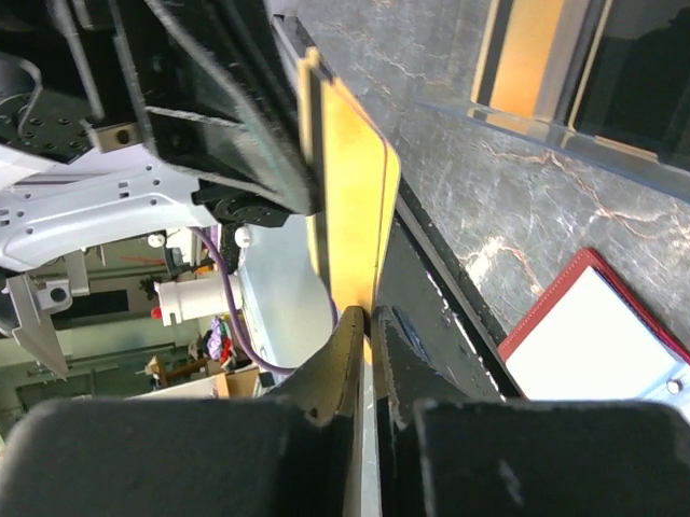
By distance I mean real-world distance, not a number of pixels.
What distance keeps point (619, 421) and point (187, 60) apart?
0.181m

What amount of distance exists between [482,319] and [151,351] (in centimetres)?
602.3

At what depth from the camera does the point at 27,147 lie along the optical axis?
0.288 metres

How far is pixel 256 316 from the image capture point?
0.914m

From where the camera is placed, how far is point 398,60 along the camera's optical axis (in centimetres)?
39.8

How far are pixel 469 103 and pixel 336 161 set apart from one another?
22.4 centimetres

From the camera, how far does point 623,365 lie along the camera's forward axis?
0.764 feet

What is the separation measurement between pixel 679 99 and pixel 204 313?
36.25 inches

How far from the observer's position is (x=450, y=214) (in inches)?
14.00

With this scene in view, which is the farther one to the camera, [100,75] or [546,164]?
[546,164]

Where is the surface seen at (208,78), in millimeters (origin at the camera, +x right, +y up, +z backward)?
(-48, 63, -166)

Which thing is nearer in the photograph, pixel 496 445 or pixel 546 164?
pixel 496 445

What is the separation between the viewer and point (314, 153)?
14.7cm

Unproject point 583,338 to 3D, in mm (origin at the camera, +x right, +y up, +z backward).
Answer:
(134, -45, -253)

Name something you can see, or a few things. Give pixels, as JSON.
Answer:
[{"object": "clear card holder", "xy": [662, 162]}]

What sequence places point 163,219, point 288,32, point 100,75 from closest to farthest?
point 100,75, point 163,219, point 288,32

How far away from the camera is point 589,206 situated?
247mm

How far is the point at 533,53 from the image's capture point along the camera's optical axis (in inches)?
9.57
